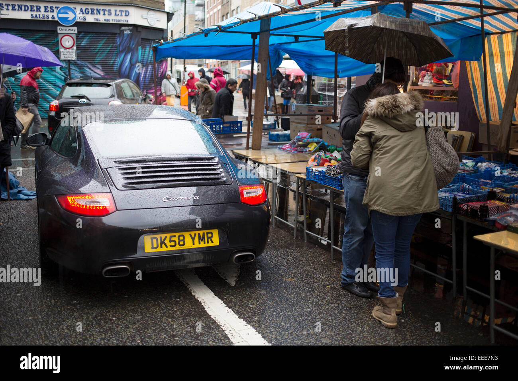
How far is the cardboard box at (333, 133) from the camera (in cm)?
701.6
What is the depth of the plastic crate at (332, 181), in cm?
510.9
